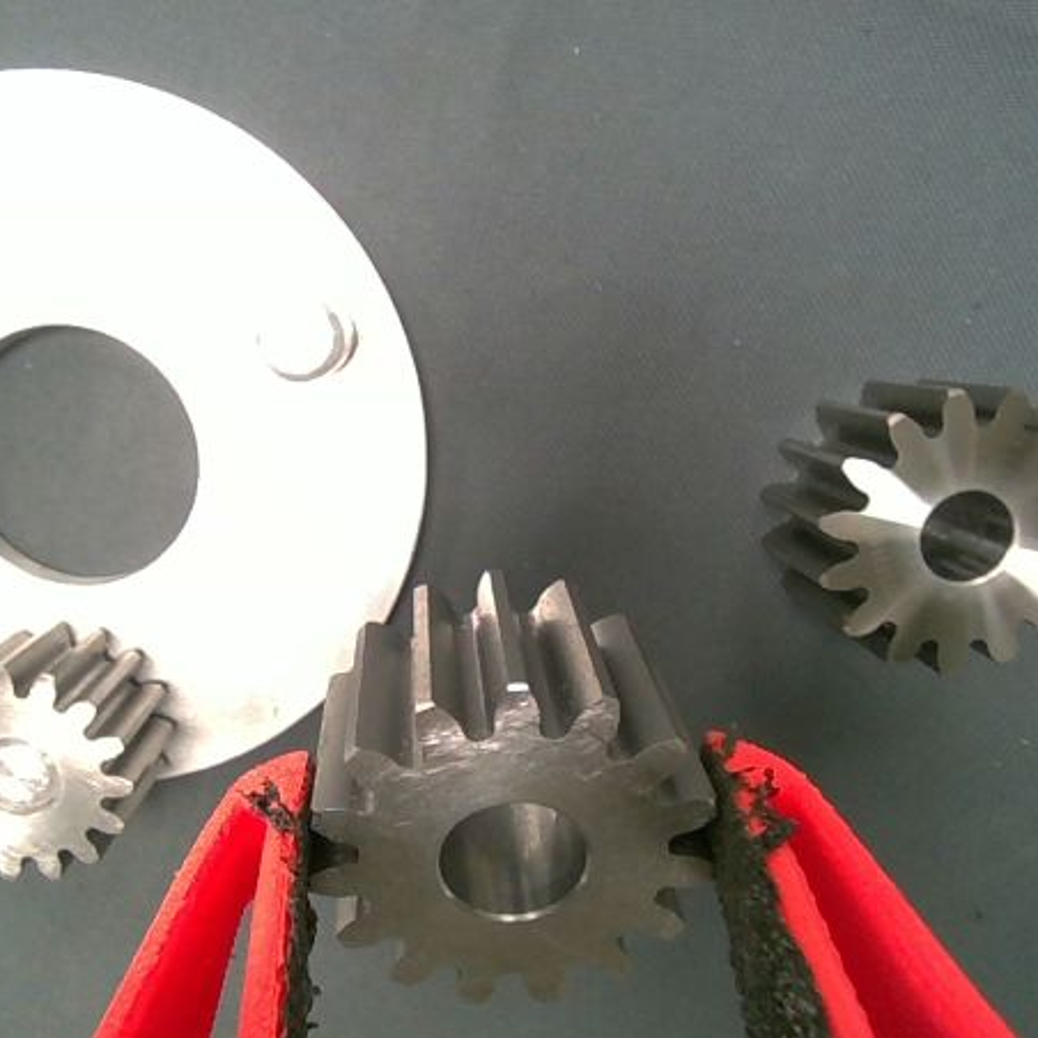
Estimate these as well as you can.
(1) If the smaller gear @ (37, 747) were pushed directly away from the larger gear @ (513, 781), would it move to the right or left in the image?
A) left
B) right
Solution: A)
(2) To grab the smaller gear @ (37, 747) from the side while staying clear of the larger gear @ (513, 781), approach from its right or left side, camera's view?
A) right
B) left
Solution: B)
